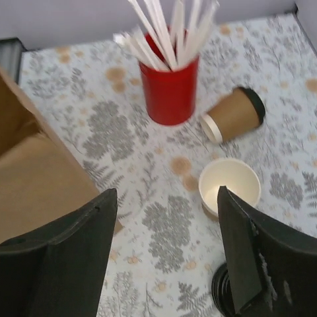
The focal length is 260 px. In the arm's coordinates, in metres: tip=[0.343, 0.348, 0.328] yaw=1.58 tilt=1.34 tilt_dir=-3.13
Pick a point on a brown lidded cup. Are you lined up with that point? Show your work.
Brown lidded cup: at (232, 114)
Going straight down, the gripper lands at: (174, 259)
Gap right in the image ≈ 0.106 m
Gap up in the image ≈ 0.234 m
Image right, in the arm's axes = (cos(yaw), sin(yaw)) = (cos(1.58), sin(1.58)) = (-0.009, 1.000)
Image up, in the arm's axes = (-sin(yaw), cos(yaw)) = (-1.000, -0.009)
Move = gap right × image right + gap up × image up = 0.106 × (-0.009, 1.000) + 0.234 × (-1.000, -0.009) = (-0.235, 0.104) m
New position = tip + move = (0.343, 0.348) + (-0.235, 0.104) = (0.108, 0.452) m
Distance to move = √((-0.235)² + 0.104²) = 0.257 m
Lined up (within 0.02 m)? 0.257 ≥ 0.02, so no
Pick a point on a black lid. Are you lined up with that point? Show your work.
Black lid: at (221, 293)
Going straight down, the gripper lands at: (174, 259)
Gap right in the image ≈ 0.065 m
Gap up in the image ≈ -0.052 m
Image right, in the arm's axes = (cos(yaw), sin(yaw)) = (cos(1.58), sin(1.58)) = (-0.009, 1.000)
Image up, in the arm's axes = (-sin(yaw), cos(yaw)) = (-1.000, -0.009)
Move = gap right × image right + gap up × image up = 0.065 × (-0.009, 1.000) + (-0.052) × (-1.000, -0.009) = (0.051, 0.065) m
New position = tip + move = (0.343, 0.348) + (0.051, 0.065) = (0.394, 0.413) m
Distance to move = √(0.051² + 0.065²) = 0.083 m
Lined up (within 0.02 m)? 0.083 ≥ 0.02, so no
